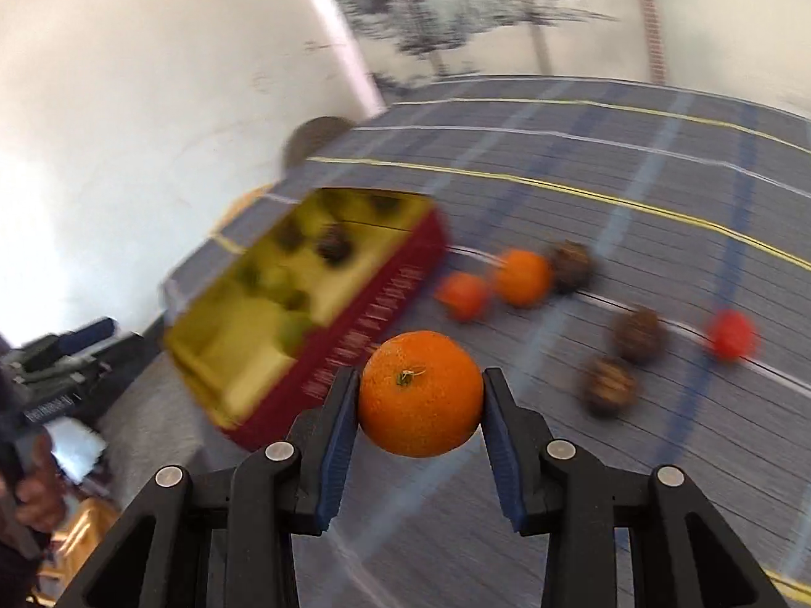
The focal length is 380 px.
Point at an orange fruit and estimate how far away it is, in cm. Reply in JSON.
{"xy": [422, 384], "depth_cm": 10.0}
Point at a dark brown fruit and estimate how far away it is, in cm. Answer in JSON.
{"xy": [638, 331], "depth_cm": 18.2}
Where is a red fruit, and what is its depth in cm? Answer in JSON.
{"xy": [730, 331], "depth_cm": 15.3}
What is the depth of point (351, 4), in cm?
136.2
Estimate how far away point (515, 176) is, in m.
0.365
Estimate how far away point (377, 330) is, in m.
0.269
